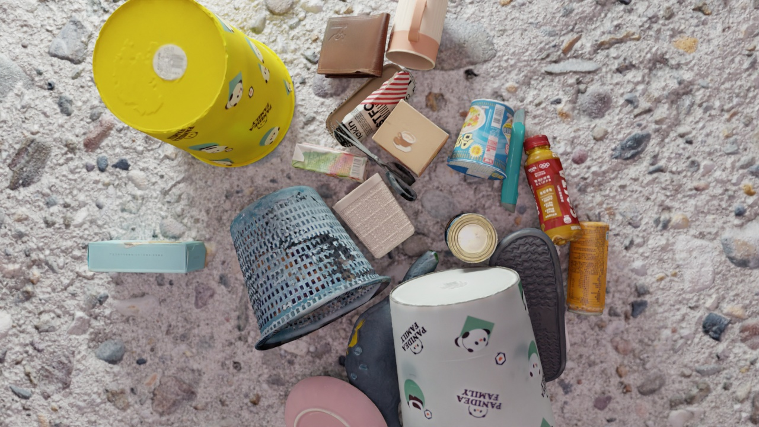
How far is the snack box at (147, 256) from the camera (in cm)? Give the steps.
Edge pixels: (87, 256), (206, 258)
Actual size ≈ 20.2 cm
Size in the image = √((206 − 87)² + (258 − 256)²) = 119 px
Focal length ≈ 540 px
Distance = focal length × actual size / size in the image = 540 × 20.2 / 119 = 91.7 cm
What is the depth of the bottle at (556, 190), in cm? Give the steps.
Edge pixels: (532, 135), (565, 243)
Actual size ≈ 17.8 cm
Size in the image = √((565 − 532)² + (243 − 135)²) = 113 px
Distance = focal length × actual size / size in the image = 540 × 17.8 / 113 = 85.1 cm
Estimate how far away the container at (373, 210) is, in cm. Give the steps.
Edge pixels: (354, 189), (396, 246)
Actual size ≈ 11.5 cm
Size in the image = √((396 − 354)² + (246 − 189)²) = 71 px
Distance = focal length × actual size / size in the image = 540 × 11.5 / 71 = 87.5 cm
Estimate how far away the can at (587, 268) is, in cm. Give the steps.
Edge pixels: (589, 221), (585, 314)
Actual size ≈ 14.8 cm
Size in the image = √((589 − 585)² + (314 − 221)²) = 93 px
Distance = focal length × actual size / size in the image = 540 × 14.8 / 93 = 85.9 cm
